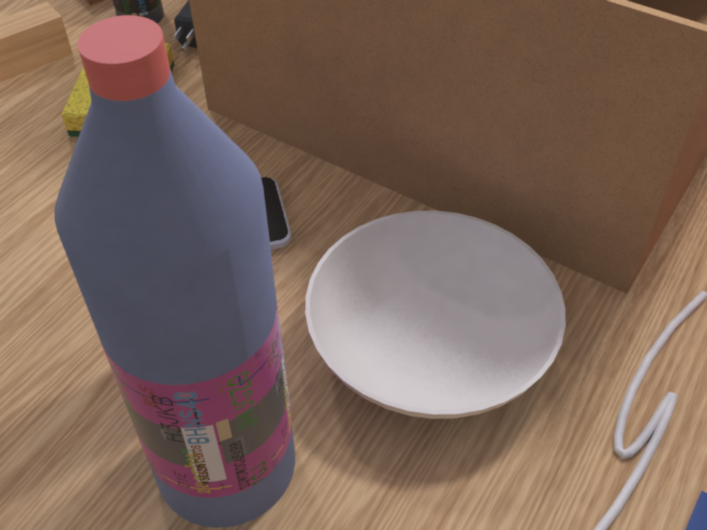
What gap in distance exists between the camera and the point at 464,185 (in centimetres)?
64.5

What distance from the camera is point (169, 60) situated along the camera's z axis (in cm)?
79.5

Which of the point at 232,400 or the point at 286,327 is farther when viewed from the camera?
the point at 286,327

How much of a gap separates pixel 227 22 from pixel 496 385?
0.357 meters

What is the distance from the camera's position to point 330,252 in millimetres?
592

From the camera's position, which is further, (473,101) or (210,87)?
(210,87)

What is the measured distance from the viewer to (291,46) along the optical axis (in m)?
0.653

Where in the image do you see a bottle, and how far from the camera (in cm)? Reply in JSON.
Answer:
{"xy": [178, 280], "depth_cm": 33.6}

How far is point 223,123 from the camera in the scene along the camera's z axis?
0.755 m

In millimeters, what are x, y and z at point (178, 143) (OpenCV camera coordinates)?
(-66, -46, 319)

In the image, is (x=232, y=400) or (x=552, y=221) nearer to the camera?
(x=232, y=400)

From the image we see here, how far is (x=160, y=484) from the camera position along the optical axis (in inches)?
19.48

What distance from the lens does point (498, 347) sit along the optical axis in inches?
23.04

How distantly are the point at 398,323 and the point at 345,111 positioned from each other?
0.180 meters

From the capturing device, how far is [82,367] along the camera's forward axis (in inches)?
22.94

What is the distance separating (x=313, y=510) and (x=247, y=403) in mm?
125

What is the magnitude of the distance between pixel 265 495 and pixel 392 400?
10.3 cm

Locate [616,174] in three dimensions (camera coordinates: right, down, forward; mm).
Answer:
(174, -60, 557)
